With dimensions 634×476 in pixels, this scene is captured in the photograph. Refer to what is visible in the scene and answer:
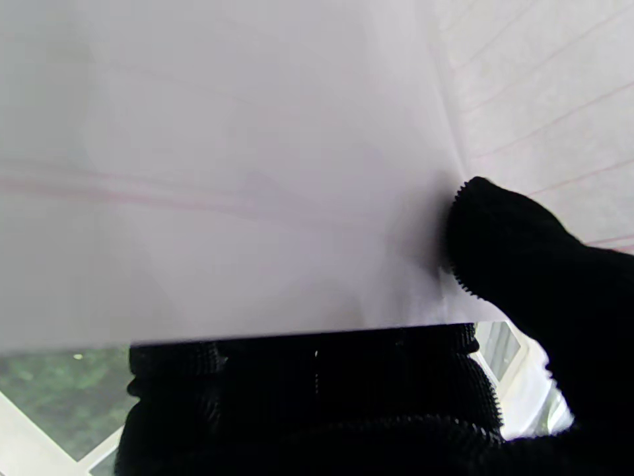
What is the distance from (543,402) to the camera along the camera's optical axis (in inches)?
25.05

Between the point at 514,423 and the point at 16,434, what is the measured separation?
2.204 ft

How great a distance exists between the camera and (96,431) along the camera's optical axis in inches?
13.92

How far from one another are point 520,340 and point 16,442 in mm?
689

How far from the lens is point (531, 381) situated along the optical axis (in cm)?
62.6

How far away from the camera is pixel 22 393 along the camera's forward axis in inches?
12.77

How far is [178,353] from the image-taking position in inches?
3.31

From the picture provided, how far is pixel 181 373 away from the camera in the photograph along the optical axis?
83 mm

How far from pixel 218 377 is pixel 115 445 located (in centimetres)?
37.4

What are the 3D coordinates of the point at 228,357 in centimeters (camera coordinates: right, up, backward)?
(-2.0, -2.7, -8.4)

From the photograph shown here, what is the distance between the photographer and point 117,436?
14.27 inches

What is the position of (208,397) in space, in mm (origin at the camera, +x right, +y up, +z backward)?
(-24, -35, -81)

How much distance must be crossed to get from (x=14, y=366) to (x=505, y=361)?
0.65 m

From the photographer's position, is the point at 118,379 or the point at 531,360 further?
the point at 531,360

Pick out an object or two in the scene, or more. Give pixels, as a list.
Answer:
- sheet (228, 198)

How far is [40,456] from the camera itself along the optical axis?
13.11 inches
